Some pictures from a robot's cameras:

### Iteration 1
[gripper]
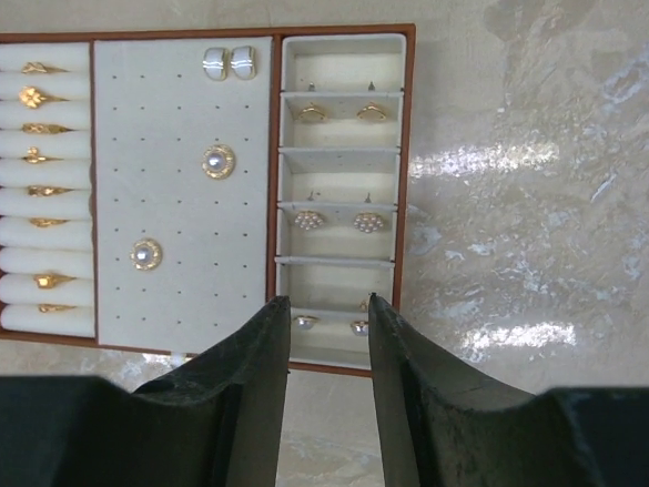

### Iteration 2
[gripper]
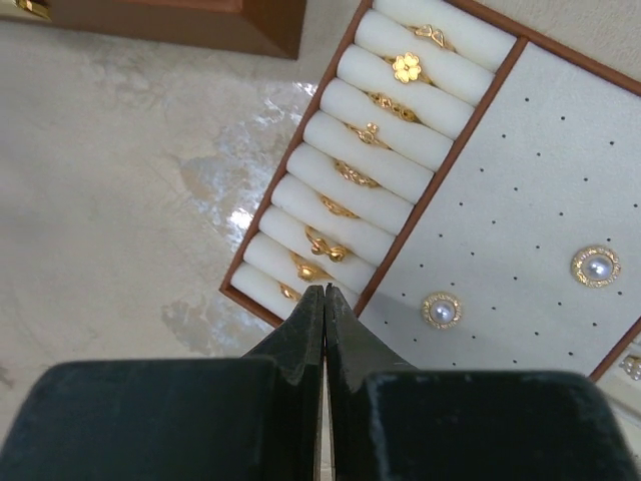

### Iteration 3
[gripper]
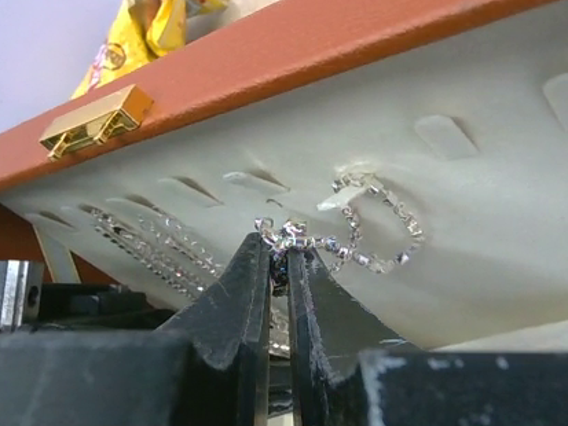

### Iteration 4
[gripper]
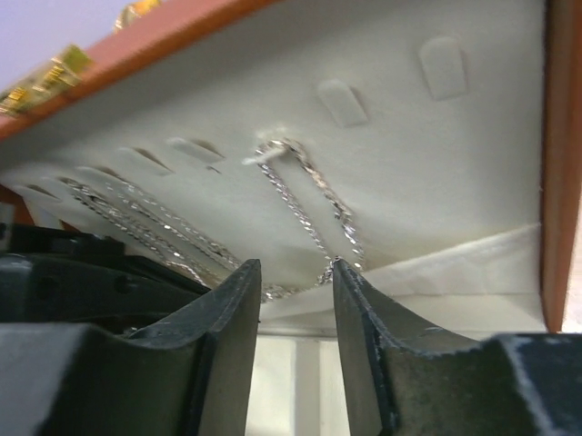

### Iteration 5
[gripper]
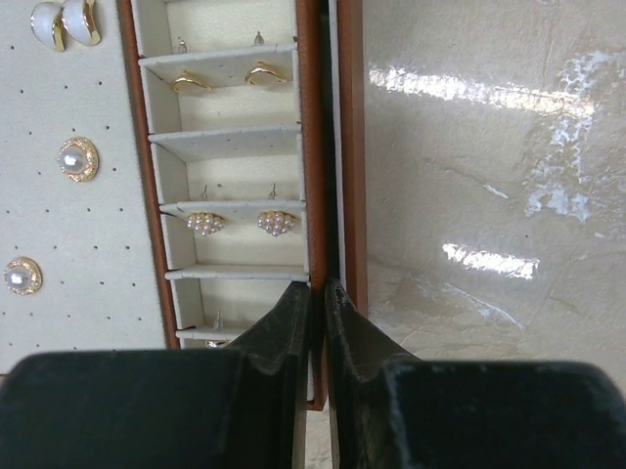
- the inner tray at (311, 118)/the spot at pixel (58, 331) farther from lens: the spot at pixel (58, 331)
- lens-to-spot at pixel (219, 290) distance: 0.165 m
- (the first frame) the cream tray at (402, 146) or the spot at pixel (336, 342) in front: the cream tray at (402, 146)
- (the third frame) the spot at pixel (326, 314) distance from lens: 0.090 m
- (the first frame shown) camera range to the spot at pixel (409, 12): 0.205 m
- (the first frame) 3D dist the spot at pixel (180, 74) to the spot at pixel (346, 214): 0.101 m
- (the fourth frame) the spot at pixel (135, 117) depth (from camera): 0.111 m
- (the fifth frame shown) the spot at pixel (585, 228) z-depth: 0.185 m
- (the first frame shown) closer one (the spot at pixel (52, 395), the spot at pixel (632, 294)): the spot at pixel (52, 395)
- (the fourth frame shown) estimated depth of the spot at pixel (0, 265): 0.109 m
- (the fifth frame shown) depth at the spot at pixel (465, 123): 0.181 m
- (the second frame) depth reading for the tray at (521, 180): 0.147 m
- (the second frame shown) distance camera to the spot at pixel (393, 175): 0.160 m
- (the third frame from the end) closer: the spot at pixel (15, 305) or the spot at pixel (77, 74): the spot at pixel (15, 305)
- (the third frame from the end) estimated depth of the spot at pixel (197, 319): 0.087 m
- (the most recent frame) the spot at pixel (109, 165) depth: 0.146 m
